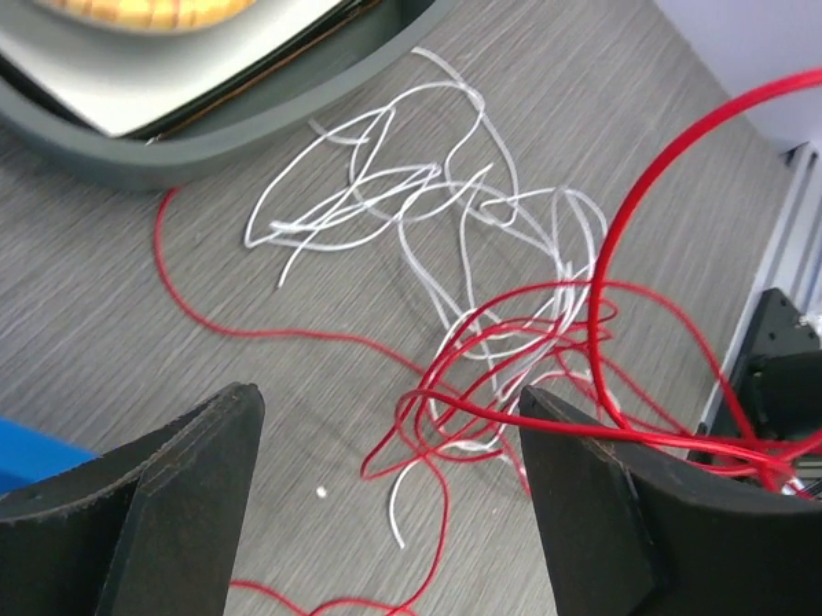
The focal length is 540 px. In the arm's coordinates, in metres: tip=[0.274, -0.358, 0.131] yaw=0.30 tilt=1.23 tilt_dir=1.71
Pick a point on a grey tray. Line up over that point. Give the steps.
Grey tray: pixel (167, 168)
Going straight down, the gripper lands at: (288, 442)
Error right in the picture ≈ -0.065 m
Error up in the picture ≈ 0.090 m
Picture right, in the arm's axes = (cos(yaw), sin(yaw)) = (cos(0.30), sin(0.30)) = (0.955, 0.296)
Picture up, in the arm's axes = (-sin(yaw), cos(yaw)) = (-0.296, 0.955)
Move = error right × picture right + error up × picture up = -0.065 × (0.955, 0.296) + 0.090 × (-0.296, 0.955) = (-0.089, 0.067) m
Goal = tip + move = (0.274, -0.358) + (-0.089, 0.067) = (0.185, -0.291) m
Distance to move = √((-0.089)² + 0.067²) = 0.111 m
Already lined up (within 0.02 m)? 0.111 ≥ 0.02, so no
